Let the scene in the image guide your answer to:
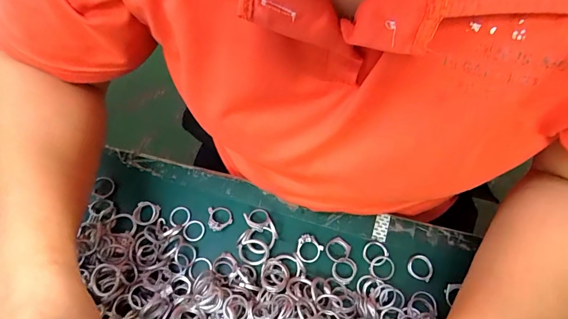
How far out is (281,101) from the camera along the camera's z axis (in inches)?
9.22

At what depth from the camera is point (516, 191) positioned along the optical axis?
27.0 cm

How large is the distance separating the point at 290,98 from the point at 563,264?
0.199 m

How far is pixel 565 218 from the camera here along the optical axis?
226 millimetres

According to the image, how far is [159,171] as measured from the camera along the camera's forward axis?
379 mm

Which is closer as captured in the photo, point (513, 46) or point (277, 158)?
point (513, 46)

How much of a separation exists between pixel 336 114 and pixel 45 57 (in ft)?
0.705

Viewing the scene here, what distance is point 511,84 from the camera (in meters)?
0.169

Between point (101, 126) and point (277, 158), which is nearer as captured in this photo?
point (277, 158)

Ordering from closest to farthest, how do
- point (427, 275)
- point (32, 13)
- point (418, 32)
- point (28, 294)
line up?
point (418, 32), point (28, 294), point (32, 13), point (427, 275)

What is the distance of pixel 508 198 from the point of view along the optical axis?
27.0 cm

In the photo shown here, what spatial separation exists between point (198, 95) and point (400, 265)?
0.229 meters

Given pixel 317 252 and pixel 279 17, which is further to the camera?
pixel 317 252

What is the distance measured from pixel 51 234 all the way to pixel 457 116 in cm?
26.2

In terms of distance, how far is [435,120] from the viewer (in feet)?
0.678

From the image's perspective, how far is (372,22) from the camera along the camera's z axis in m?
0.161

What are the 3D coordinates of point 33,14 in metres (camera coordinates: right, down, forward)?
(-0.165, -0.096, 0.233)

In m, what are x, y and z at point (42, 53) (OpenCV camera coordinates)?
(-0.174, -0.077, 0.255)

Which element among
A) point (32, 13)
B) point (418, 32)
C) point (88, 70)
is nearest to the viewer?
point (418, 32)

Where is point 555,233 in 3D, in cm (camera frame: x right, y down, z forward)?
(17.3, 4.7, 22.6)

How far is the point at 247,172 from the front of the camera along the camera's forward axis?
1.111ft

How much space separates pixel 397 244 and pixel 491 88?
0.632 feet
